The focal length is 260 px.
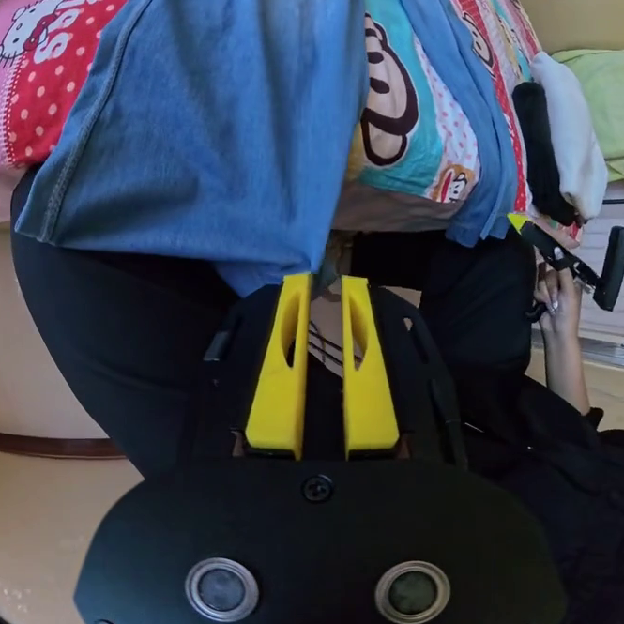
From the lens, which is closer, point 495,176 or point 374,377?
point 374,377

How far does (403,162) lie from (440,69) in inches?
7.48

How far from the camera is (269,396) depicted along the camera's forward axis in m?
0.075

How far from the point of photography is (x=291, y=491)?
50 millimetres

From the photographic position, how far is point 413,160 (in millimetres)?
237

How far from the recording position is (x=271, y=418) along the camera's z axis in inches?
2.76

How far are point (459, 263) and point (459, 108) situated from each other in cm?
26.1

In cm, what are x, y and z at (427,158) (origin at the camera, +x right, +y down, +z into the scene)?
(12.6, -16.7, 24.2)

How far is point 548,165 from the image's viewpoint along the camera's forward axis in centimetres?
36.6

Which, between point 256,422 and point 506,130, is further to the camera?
point 506,130

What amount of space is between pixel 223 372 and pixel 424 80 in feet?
1.198

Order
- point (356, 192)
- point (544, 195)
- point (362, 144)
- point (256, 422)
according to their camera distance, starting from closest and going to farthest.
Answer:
1. point (256, 422)
2. point (362, 144)
3. point (356, 192)
4. point (544, 195)

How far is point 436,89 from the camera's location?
23.7 cm

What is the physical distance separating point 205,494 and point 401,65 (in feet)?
1.209

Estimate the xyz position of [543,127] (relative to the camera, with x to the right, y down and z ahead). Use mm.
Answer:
(510, -394, 347)

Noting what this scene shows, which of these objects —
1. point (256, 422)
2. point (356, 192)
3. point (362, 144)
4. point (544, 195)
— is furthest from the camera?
point (544, 195)

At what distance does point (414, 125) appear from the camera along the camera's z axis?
21.7 cm

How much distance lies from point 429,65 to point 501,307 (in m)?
0.396

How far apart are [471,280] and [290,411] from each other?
1.463ft

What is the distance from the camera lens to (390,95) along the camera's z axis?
199mm

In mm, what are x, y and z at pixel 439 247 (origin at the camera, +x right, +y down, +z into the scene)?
(238, -118, 449)

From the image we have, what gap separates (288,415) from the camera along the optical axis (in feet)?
0.232
